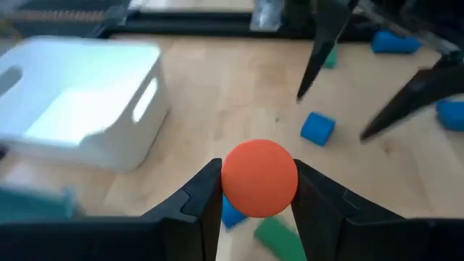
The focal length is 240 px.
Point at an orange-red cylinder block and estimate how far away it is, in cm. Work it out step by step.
Position in the image: (260, 177)
Edges: (259, 139), (259, 217)
Size in the image = 217 - 139 = 78 px
True size: about 2.9 cm
Depth = focal length * true size / size in the image = 240 * 2.9 / 78 = 8.9 cm
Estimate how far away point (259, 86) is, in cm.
34.8
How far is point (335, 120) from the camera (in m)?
0.28
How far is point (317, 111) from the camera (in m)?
0.31
